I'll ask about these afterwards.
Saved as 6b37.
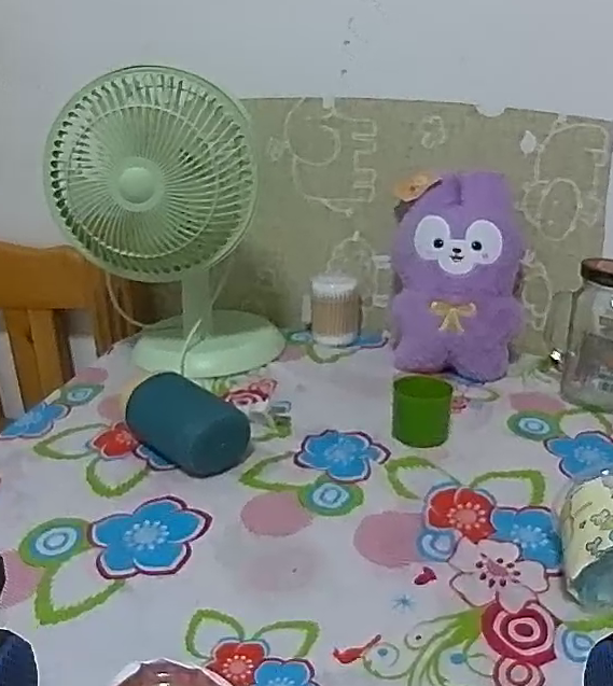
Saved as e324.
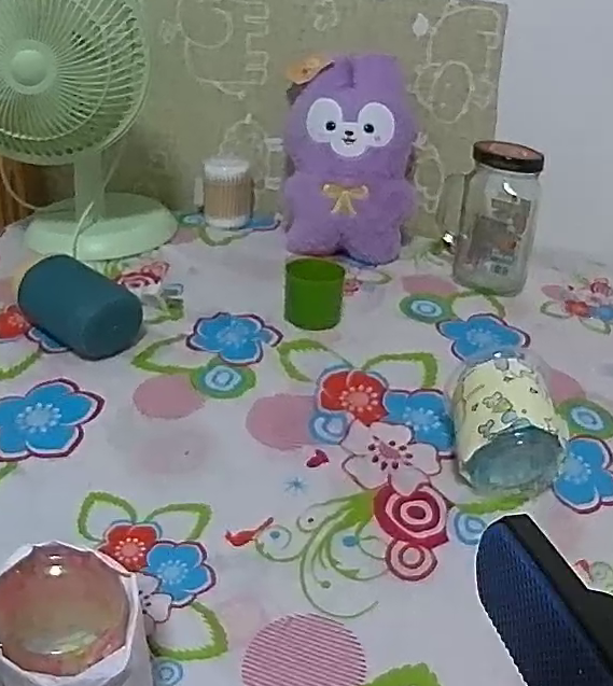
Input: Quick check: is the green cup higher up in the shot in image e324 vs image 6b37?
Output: yes
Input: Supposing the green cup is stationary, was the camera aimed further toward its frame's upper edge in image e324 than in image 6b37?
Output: no
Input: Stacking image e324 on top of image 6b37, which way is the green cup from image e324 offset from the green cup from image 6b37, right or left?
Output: left
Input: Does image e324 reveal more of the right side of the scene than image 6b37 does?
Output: yes
